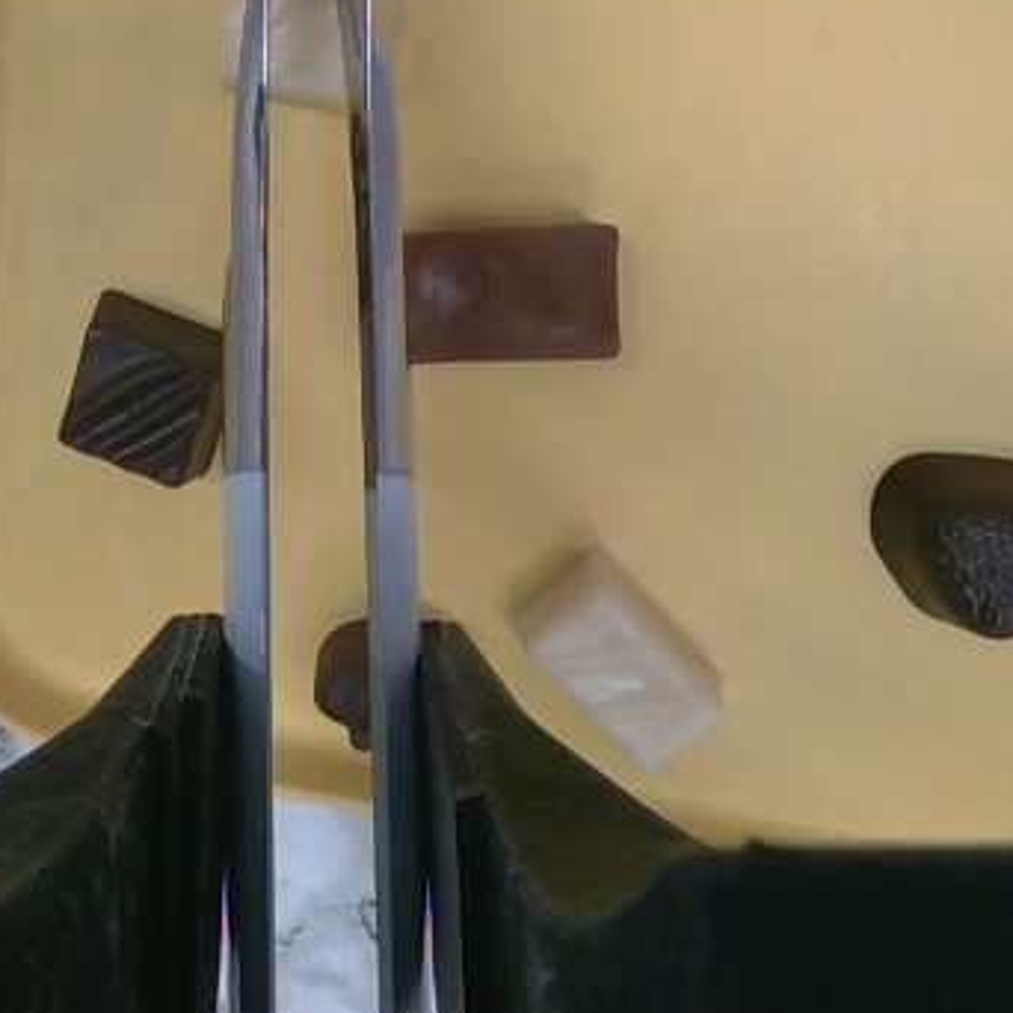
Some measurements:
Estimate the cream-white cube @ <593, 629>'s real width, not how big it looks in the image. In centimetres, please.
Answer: 2.1 cm.
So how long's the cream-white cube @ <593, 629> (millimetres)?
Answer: 38 mm.
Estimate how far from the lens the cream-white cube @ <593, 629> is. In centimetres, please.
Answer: 20.0 cm.
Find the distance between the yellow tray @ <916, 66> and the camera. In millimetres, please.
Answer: 179 mm.
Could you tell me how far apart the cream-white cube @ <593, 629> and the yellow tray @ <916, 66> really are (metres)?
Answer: 0.103 m.
